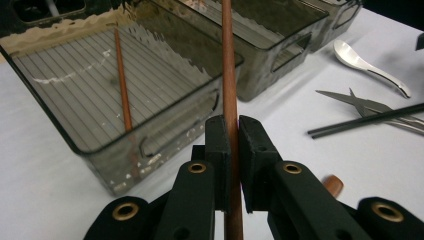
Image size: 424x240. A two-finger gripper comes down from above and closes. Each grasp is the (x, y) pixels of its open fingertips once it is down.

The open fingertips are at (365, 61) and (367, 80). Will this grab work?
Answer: Yes

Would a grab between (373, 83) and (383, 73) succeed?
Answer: Yes

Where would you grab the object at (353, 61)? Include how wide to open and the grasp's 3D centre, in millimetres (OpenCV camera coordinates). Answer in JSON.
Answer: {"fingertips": [[331, 67], [356, 50]], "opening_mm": 85, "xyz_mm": [216, -101, 350]}

